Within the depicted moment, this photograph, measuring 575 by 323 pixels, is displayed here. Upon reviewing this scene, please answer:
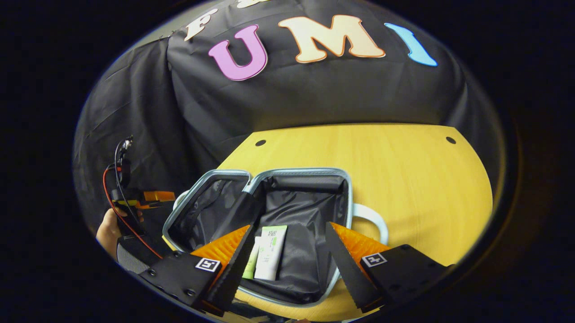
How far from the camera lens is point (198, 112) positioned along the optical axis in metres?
0.613

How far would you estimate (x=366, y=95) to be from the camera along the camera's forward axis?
41.4 centimetres

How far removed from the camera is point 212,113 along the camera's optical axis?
642 mm

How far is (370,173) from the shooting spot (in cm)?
33.0

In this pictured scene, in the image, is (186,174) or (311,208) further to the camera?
(186,174)

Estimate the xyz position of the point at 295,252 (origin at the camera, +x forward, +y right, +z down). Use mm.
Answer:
(216, 15, 181)

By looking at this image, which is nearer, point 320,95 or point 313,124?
point 320,95

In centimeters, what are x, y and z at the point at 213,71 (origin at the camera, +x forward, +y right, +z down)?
(45.5, -33.4, -48.3)

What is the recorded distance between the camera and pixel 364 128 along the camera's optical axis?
0.483m

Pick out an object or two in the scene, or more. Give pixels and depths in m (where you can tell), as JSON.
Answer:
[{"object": "white tube", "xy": [270, 251], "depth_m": 0.218}, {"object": "green tube", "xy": [250, 262]}, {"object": "suitcase", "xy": [345, 198]}, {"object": "wooden table", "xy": [404, 170], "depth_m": 0.295}]

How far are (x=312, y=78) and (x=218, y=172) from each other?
19.00 inches

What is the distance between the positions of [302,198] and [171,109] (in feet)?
2.706

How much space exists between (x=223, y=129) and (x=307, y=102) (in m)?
0.496

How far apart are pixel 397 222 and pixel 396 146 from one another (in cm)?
29.1

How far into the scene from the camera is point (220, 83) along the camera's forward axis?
505 mm

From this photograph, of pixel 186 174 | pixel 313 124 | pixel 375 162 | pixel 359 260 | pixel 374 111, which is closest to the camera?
pixel 359 260

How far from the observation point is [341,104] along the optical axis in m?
0.475

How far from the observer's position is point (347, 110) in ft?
1.591
